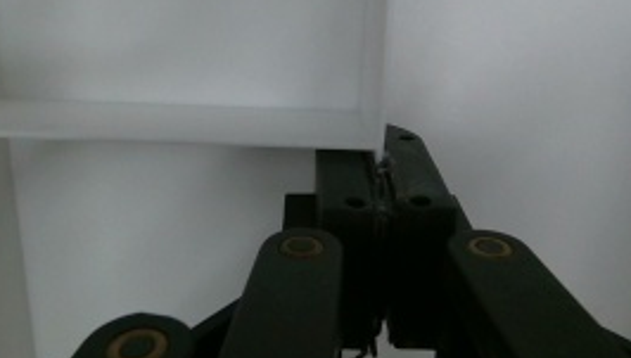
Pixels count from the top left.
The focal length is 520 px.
Please compute the straight-line distance between the surface at [378, 133] and the surface at [553, 257]. Give it in metres. Reply in plain English.
Estimated: 0.064 m.
Does the surface at [98, 48] sit beyond the 0.052 m mark from the camera?
yes
Could you tell me how far apart the surface at [584, 264] and the surface at [96, 65] really are? Give it in metres. Reply in plain English.
The distance is about 0.120 m.
Estimate how far from the lens the surface at [584, 264] is. Give it in metres. Reply in plain English.
It's 0.124 m away.
Can you tell how far the surface at [553, 257] is from the camera? Give it in metres. Reply in plain English.
0.123 m, roughly.
